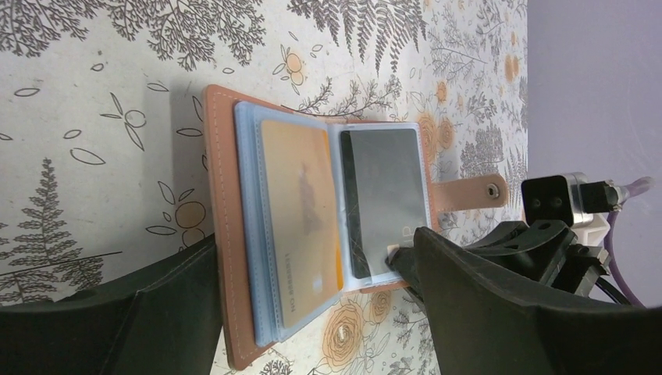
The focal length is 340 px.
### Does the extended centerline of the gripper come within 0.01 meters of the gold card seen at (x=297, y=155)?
no

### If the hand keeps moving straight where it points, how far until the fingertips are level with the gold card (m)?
approximately 0.030 meters

